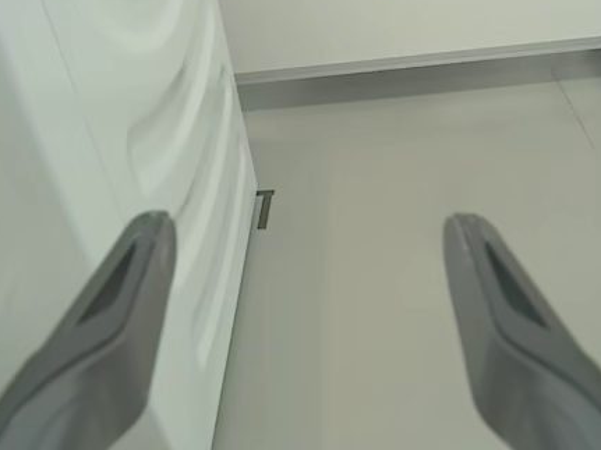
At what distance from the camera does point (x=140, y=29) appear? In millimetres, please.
500 mm
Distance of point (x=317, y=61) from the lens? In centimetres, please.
107.3 cm
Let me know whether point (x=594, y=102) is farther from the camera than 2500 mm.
nope
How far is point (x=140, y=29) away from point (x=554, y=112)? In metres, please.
0.717 m
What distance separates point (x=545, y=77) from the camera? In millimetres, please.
1115 mm
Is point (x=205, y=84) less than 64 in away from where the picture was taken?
yep
